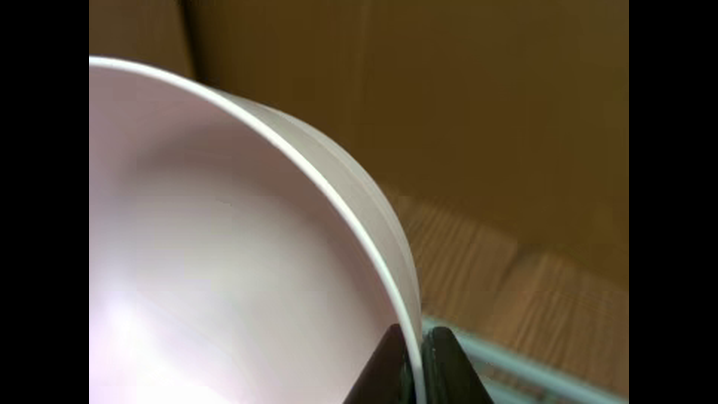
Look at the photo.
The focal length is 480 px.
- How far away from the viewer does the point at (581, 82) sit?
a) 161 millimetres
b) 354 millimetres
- b
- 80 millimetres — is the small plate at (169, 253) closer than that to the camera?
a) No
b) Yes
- a
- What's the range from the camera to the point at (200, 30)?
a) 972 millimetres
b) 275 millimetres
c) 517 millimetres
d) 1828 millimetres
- c
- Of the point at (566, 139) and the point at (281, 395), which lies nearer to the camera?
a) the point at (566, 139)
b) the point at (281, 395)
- b
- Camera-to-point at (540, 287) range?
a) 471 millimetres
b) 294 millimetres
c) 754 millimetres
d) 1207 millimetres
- a
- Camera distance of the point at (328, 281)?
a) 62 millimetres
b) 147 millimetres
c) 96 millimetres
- b
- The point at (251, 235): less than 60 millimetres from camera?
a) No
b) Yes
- a
